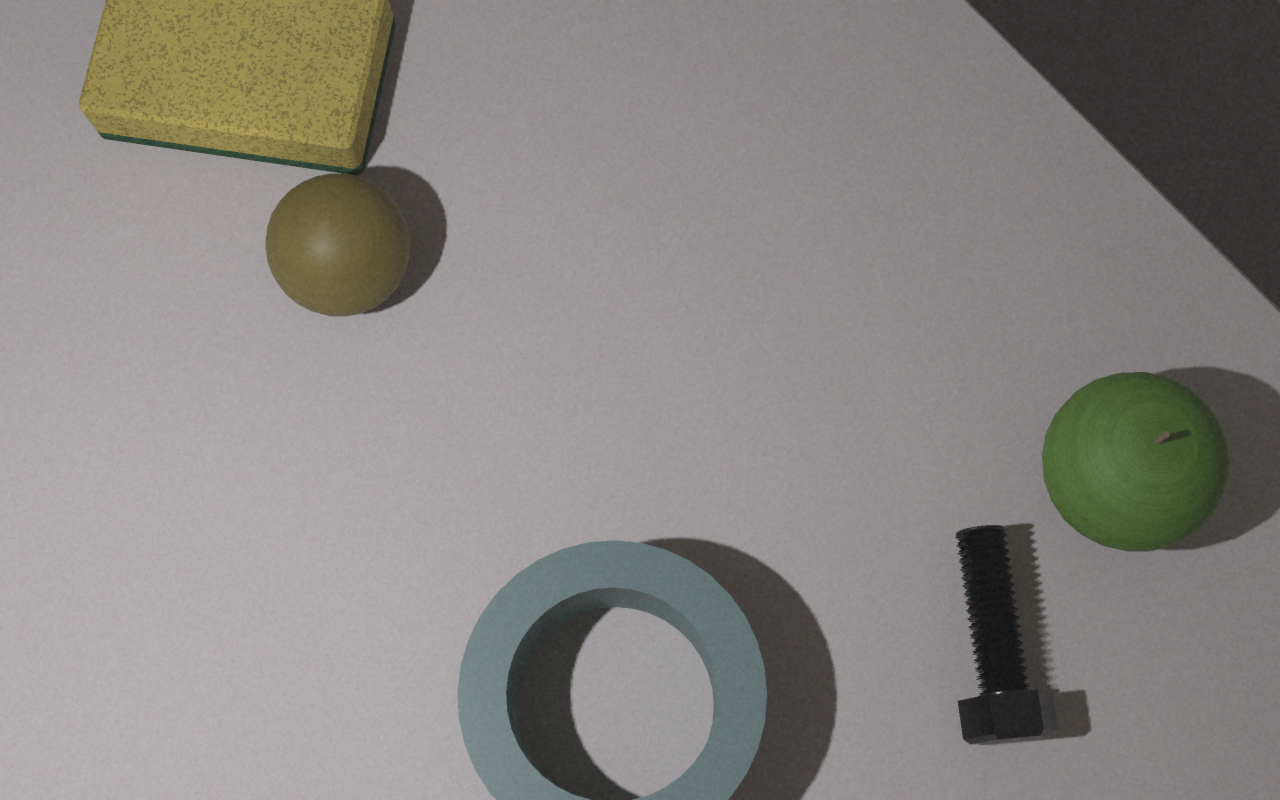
Depth estimate for the spot at pixel column 379, row 550, please. Reply in plain English. About 66.9 centimetres from the camera.
please estimate depth for the ball @ column 337, row 245
Reply in plain English. It's 64.5 centimetres away.
Estimate how far from the lens the spot at pixel column 310, row 104 is. Reply in plain English. Close to 68.8 centimetres.
What is the distance between the bolt @ column 997, row 648 and the ball @ column 337, row 245, measured point to point? Reply in plain English. About 29.2 centimetres apart.
How much distance separates the camera from the bolt @ column 997, row 648? Reply in plain English. 63.5 centimetres.
What distance separates the spot at pixel column 633, row 562 from the camera? Reply in plain English. Estimated at 61.8 centimetres.
